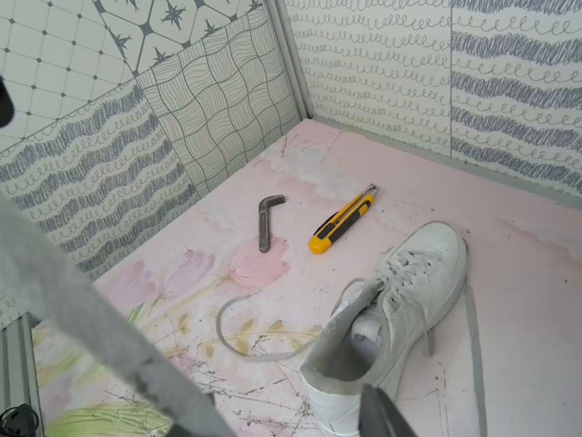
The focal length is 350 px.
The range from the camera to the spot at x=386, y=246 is 52 cm.
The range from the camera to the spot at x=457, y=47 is 51 cm.
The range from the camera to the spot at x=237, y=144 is 82 cm.
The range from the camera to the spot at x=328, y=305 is 49 cm.
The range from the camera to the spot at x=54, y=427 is 48 cm.
